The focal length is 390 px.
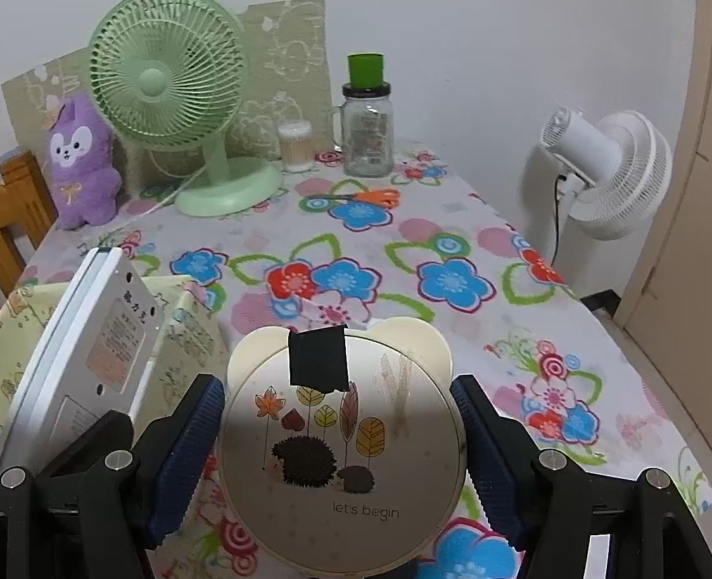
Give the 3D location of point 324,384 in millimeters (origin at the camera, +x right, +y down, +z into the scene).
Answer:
(-9, 27, 108)

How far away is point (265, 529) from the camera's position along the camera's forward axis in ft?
0.32

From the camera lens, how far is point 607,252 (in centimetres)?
110.2

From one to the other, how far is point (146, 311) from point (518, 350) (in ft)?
0.96

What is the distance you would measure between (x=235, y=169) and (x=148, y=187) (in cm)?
18.9

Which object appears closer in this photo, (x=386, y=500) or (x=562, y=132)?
(x=386, y=500)

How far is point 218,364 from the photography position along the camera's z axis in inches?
11.33

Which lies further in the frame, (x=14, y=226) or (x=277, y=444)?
(x=14, y=226)

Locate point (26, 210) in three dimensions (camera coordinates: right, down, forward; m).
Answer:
(-0.608, -0.144, 0.520)

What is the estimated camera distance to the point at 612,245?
108.6cm

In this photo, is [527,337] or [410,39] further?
[410,39]

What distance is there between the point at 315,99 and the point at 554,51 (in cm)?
53.0

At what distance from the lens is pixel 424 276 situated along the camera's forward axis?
403 millimetres

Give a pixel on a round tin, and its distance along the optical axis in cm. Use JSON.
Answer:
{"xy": [342, 449], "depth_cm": 10.0}

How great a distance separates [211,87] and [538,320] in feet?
1.40

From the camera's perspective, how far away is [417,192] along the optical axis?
1.786 ft

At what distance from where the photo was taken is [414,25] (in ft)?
1.87

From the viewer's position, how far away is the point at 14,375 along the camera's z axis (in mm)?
236
